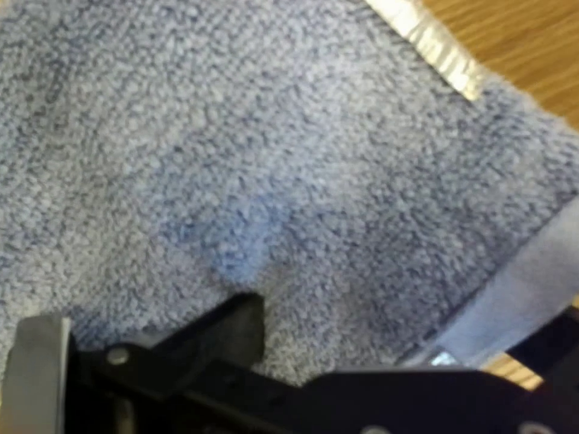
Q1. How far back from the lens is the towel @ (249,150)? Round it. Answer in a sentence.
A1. Along the camera's viewing axis, the towel @ (249,150) is 13 cm out.

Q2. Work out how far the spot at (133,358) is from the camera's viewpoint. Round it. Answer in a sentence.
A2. The range from the camera to the spot at (133,358) is 10 cm.

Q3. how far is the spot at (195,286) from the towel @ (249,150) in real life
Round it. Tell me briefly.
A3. Straight-line distance, the towel @ (249,150) to the spot at (195,286): 5 cm.

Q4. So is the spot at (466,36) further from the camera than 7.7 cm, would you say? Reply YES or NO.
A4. YES

